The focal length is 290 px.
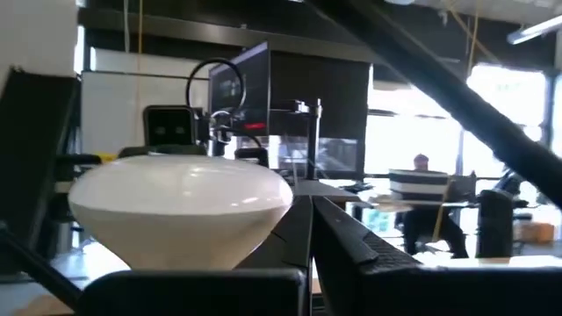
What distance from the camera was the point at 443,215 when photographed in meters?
2.222

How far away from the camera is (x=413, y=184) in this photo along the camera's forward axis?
203.3 cm

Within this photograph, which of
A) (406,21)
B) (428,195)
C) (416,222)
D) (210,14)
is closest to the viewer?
(428,195)

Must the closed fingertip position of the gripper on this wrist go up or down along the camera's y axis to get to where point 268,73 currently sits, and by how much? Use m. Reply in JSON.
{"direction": "up", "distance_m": 0.292}

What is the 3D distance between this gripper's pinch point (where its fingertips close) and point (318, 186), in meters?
1.014

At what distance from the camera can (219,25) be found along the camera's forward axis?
9.815 ft

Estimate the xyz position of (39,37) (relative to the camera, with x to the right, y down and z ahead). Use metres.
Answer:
(-2.212, -1.085, 2.518)

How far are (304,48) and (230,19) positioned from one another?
2.828ft

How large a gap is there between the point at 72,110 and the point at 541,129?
17.464 ft

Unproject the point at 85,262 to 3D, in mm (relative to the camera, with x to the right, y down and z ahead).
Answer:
(-1780, 925, 2495)

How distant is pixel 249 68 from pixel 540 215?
4.098m

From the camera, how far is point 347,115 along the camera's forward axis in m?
3.430

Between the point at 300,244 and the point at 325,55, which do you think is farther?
the point at 325,55

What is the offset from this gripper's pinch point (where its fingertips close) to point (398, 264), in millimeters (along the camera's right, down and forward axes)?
(12, 3, -52)

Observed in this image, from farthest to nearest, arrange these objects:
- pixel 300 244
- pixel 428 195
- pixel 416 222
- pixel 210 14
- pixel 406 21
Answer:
pixel 406 21 → pixel 210 14 → pixel 416 222 → pixel 428 195 → pixel 300 244

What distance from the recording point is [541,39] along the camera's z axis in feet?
11.918

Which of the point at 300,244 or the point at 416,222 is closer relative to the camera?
the point at 300,244

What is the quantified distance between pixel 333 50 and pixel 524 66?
2.523 meters

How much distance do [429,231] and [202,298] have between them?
265.4cm

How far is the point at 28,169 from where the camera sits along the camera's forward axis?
2.217 m

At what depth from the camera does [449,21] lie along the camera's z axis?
11.344 feet

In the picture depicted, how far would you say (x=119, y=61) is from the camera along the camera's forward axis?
265.5 cm

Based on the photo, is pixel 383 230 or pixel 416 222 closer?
pixel 416 222

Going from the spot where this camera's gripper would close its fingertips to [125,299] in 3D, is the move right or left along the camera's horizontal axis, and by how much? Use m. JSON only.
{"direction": "left", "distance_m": 0.031}

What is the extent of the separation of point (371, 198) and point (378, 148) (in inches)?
64.32

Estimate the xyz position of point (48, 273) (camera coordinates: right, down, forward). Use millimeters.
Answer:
(-373, 180, 441)

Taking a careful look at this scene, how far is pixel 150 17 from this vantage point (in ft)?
9.201
